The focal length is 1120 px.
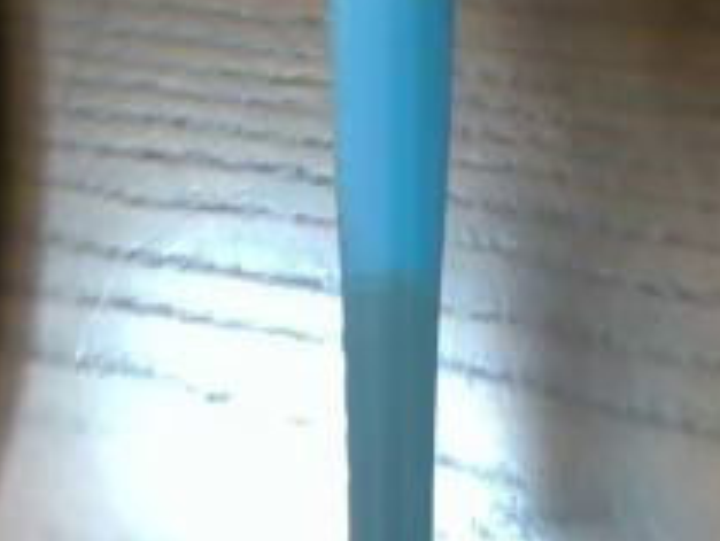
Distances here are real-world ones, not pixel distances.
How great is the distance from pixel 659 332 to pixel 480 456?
1.28 inches

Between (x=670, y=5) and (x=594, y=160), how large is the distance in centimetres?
2.2

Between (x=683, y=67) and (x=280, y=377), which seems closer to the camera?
(x=683, y=67)

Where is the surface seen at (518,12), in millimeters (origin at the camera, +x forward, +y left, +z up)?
(146, -21, 33)

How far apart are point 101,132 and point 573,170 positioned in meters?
0.066

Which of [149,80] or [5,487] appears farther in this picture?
[5,487]

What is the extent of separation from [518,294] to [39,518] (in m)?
0.087

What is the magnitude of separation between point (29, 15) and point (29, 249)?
0.111 feet

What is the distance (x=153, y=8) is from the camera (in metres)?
0.155

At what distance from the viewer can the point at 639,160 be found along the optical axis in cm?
14.9

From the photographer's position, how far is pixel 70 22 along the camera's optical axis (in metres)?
0.157

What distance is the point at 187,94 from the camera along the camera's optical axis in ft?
0.517

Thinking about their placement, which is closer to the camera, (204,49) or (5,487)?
(204,49)

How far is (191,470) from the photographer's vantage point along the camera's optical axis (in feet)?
0.575

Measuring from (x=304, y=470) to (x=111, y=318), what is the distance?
0.037 metres

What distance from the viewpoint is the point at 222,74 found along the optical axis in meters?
0.156

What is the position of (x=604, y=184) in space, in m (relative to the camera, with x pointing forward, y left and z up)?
(0.151, -0.033, 0.011)

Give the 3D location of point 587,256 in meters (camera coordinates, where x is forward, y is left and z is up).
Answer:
(0.154, -0.031, 0.002)

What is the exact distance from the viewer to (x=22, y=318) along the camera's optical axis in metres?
0.172

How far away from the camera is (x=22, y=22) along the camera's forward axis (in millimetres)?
159

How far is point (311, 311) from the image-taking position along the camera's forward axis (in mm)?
164
